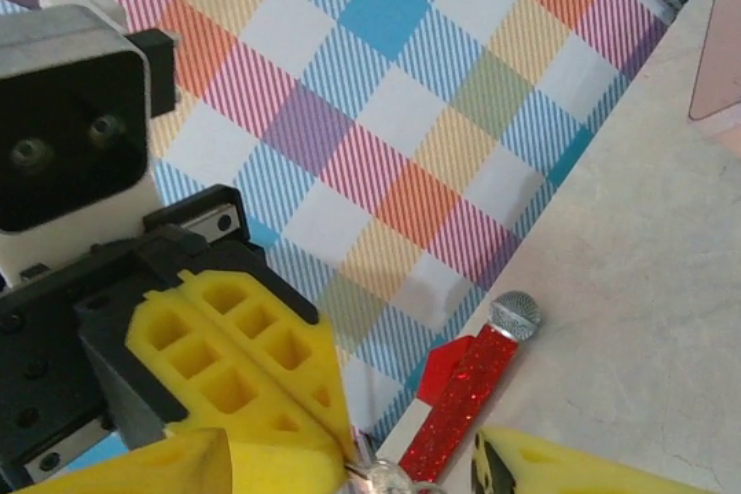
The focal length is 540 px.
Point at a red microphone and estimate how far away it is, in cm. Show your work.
Position in the image: (514, 317)
Edge pixels: (419, 480), (527, 294)
Size in the image = sqrt((527 - 419)^2 + (480 - 294)^2) = 215 px
Real size ≈ 21.6 cm
Depth = focal length * real size / size in the image = 540 * 21.6 / 215 = 54.3 cm
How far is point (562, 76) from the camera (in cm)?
72.0
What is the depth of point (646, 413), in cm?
38.1
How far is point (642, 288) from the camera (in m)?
0.45
